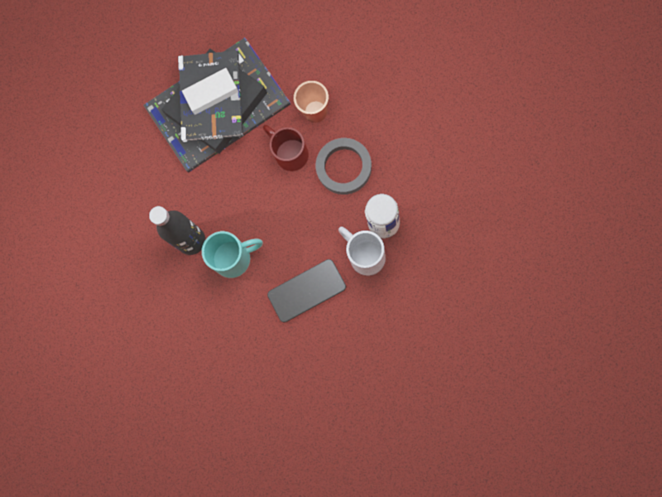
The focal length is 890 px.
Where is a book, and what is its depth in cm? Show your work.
Location: (219, 113)
Edge pixels: (208, 53), (212, 139)
Size in the image = √((212 − 208)² + (139 − 53)²) = 86 px
Physical size ≈ 17.6 cm
Distance from the camera = focal length × physical size ÷ size in the image = 890 × 17.6 ÷ 86 = 182.1 cm
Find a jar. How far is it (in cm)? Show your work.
Location: (382, 215)
Edge pixels: (366, 216), (398, 216)
Size in the image = 398 − 366 = 32 px
Physical size ≈ 5.9 cm
Distance from the camera = focal length × physical size ÷ size in the image = 890 × 5.9 ÷ 32 = 164.1 cm
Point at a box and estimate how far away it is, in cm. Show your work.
Location: (210, 91)
Edge pixels: (189, 102), (232, 79)
Size in the image = √((232 − 189)² + (102 − 79)²) = 49 px
Physical size ≈ 9.5 cm
Distance from the camera = focal length × physical size ÷ size in the image = 890 × 9.5 ÷ 49 = 172.6 cm
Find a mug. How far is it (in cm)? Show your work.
Location: (364, 251)
Edge pixels: (359, 232), (374, 274)
Size in the image = √((374 − 359)² + (274 − 232)²) = 45 px
Physical size ≈ 8.3 cm
Distance from the camera = focal length × physical size ÷ size in the image = 890 × 8.3 ÷ 45 = 164.2 cm
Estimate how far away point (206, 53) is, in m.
1.776
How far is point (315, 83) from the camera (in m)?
1.713
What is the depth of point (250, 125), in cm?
178.1
